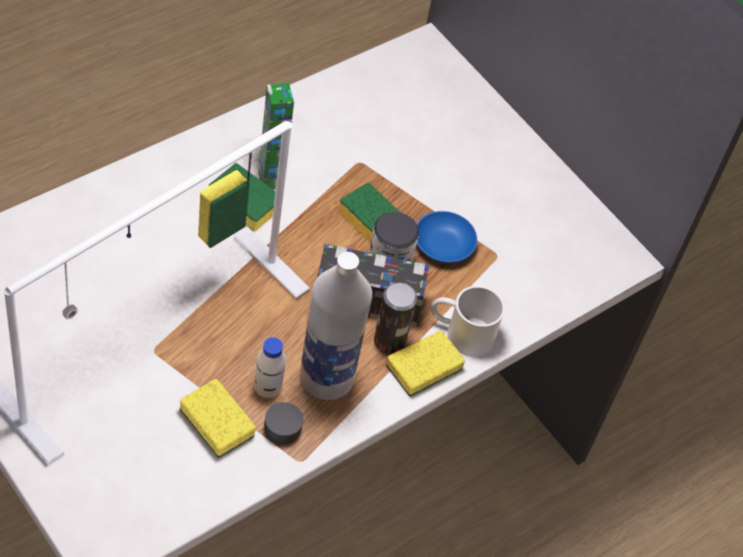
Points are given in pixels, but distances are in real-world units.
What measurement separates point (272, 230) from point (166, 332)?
23.5cm

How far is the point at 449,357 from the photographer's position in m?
2.475

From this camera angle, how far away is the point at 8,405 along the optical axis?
7.692 ft

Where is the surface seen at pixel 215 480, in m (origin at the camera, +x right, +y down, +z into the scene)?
(-0.235, 0.303, 2.328)

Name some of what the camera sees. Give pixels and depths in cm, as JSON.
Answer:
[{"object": "bottle", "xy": [270, 368], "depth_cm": 235.5}]

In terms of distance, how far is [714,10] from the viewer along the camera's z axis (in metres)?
2.291

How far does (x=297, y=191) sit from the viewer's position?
2.672 meters

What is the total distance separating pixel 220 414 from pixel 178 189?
37.7 cm

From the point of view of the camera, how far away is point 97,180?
2633mm

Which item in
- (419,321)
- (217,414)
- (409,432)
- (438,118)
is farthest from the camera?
(409,432)

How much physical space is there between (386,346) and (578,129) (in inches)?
21.68

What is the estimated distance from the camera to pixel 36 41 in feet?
12.229

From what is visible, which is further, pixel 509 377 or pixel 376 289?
pixel 509 377

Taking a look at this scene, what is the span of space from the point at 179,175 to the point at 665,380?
4.156ft

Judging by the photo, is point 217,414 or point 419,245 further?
point 419,245

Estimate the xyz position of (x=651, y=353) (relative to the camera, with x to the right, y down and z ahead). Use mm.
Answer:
(617, 166, 3408)

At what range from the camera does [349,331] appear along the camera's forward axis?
2.282m

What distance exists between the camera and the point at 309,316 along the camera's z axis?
2306 millimetres
